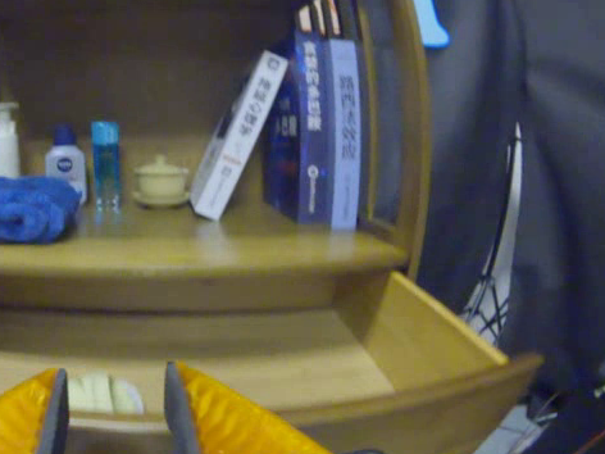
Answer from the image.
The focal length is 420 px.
depth offset the wooden cabinet @ (140, 244) relative to the surface at (237, 427) ... 29.5 cm
depth reading for the surface at (31, 328) ... 38.8 cm
more distant of the surface at (36, 390) / the surface at (377, 154) ... the surface at (377, 154)
range the surface at (377, 154) to the wooden cabinet @ (140, 244) ... 29.3 cm
dist the surface at (237, 427) to the surface at (298, 159) ... 45.0 cm
the surface at (408, 166) range from camera ... 41.5 cm
the surface at (298, 159) range from camera ... 52.3 cm
the surface at (3, 63) depth from viewpoint ... 51.8 cm
